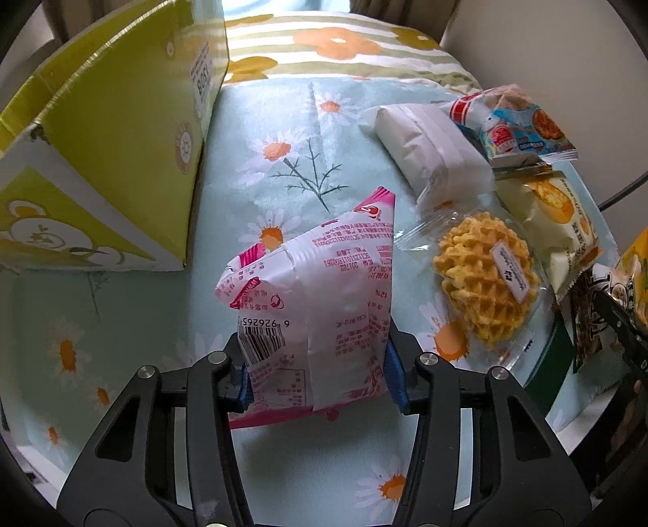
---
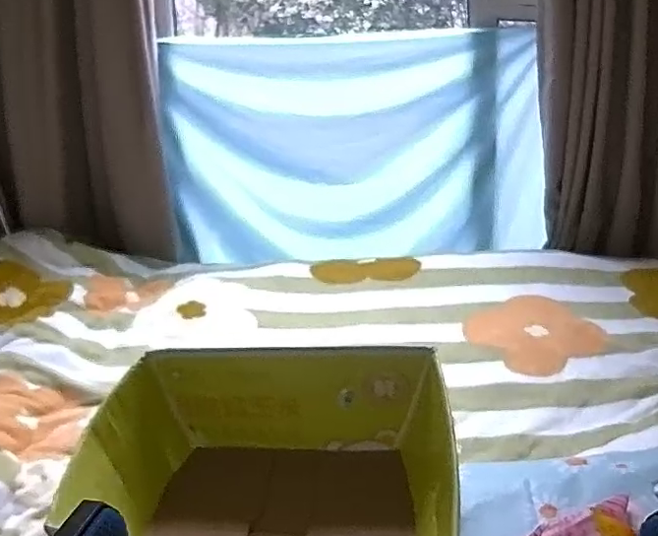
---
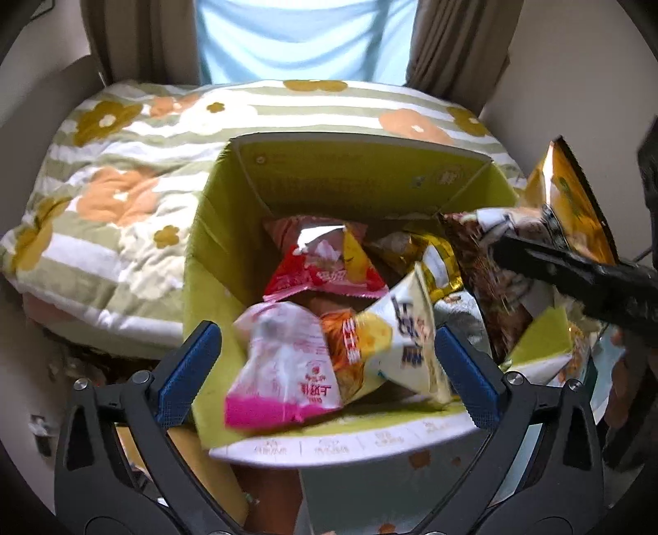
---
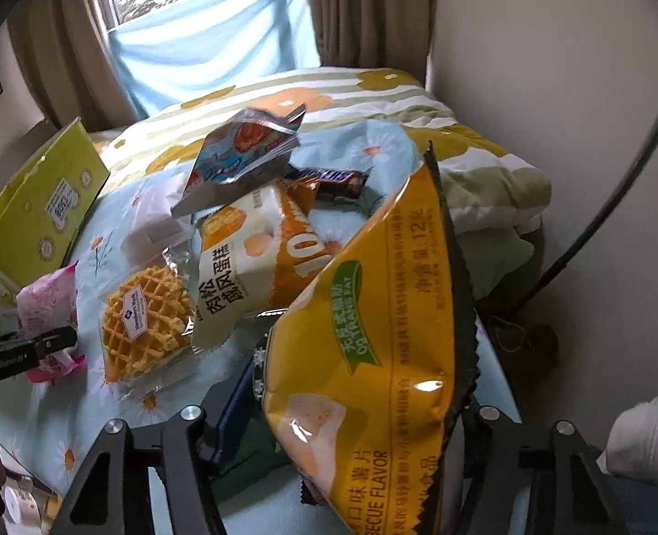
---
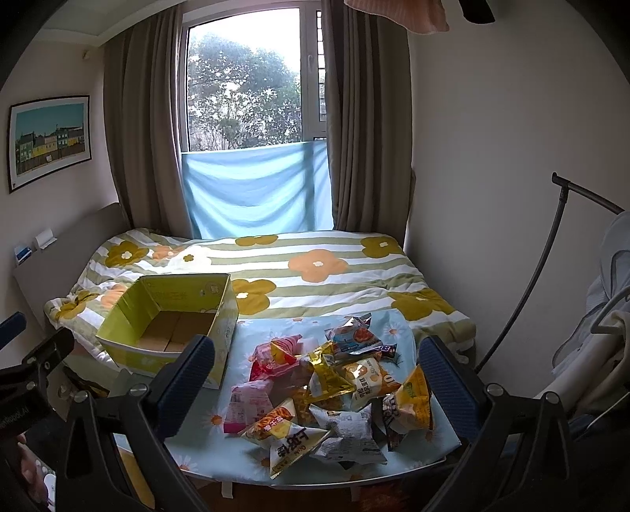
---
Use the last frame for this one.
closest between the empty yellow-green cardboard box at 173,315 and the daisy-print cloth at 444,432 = daisy-print cloth
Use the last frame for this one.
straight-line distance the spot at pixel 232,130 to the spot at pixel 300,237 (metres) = 0.927
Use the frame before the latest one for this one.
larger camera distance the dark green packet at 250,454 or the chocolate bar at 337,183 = chocolate bar
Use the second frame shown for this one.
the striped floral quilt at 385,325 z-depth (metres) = 1.246
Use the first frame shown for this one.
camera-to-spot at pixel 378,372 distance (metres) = 0.097
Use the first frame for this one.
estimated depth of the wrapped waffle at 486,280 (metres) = 0.127
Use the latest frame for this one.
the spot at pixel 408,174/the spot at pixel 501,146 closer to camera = spot at pixel 501,146
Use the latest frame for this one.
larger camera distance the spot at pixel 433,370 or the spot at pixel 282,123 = spot at pixel 282,123
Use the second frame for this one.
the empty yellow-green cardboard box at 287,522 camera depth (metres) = 0.533
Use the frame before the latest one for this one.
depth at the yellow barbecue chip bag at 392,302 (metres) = 0.072
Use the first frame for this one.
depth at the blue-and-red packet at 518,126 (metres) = 0.145
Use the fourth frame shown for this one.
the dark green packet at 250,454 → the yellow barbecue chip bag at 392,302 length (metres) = 0.119
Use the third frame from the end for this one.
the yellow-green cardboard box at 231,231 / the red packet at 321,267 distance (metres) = 0.088
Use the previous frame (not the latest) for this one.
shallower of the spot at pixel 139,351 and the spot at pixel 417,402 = spot at pixel 417,402
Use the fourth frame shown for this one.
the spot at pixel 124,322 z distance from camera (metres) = 0.159
